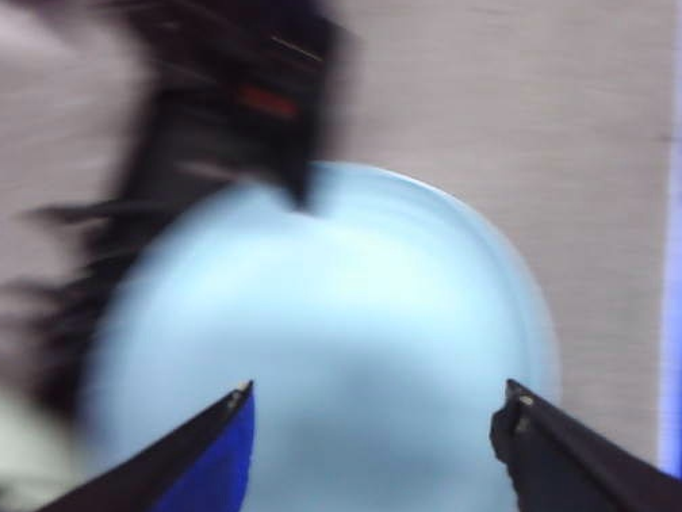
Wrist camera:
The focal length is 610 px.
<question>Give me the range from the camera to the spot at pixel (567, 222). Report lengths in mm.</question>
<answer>Roughly 339 millimetres</answer>
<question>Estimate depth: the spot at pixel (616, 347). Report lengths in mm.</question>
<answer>Roughly 307 millimetres</answer>
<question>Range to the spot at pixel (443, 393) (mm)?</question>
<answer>Roughly 303 millimetres</answer>
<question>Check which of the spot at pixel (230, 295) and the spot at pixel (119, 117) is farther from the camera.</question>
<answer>The spot at pixel (119, 117)</answer>
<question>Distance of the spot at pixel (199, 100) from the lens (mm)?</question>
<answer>Roughly 490 millimetres</answer>
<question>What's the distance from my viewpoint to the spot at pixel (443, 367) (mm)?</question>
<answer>Roughly 311 millimetres</answer>
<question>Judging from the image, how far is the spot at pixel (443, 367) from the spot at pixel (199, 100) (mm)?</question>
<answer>Roughly 299 millimetres</answer>
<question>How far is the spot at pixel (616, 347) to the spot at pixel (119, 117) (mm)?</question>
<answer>Roughly 443 millimetres</answer>
